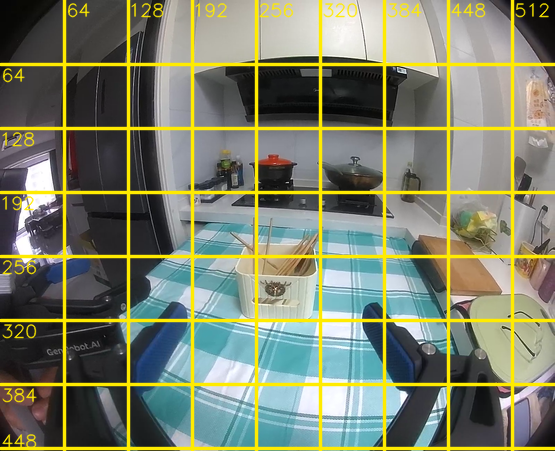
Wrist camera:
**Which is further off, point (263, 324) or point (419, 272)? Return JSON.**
{"value": "point (419, 272)"}

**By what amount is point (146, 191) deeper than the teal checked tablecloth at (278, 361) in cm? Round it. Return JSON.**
{"value_cm": 52}

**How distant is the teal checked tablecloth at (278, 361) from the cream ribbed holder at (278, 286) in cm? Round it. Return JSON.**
{"value_cm": 14}

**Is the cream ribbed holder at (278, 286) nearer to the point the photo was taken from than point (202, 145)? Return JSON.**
{"value": true}

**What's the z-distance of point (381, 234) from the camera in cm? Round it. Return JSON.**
{"value_cm": 76}

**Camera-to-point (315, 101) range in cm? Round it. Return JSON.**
{"value_cm": 96}

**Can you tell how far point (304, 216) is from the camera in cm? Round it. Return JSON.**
{"value_cm": 84}

